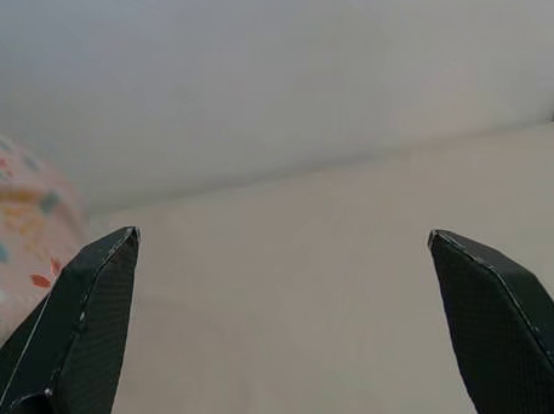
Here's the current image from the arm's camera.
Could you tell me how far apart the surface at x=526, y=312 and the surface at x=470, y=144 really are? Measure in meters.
Approximately 0.904 m.
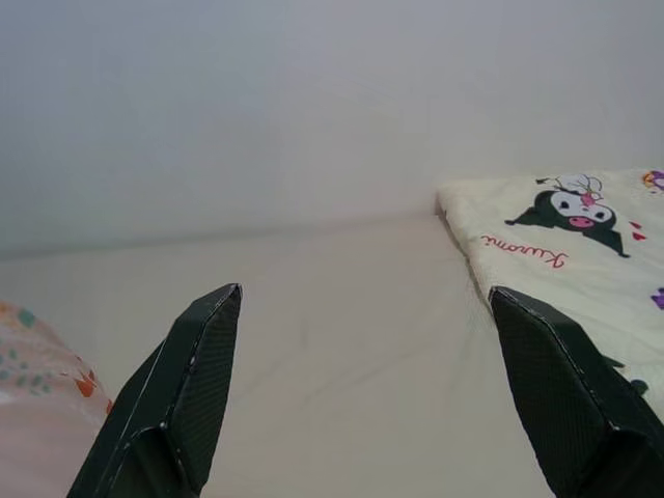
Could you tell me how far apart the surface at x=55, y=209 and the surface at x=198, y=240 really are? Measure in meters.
Approximately 0.310 m.
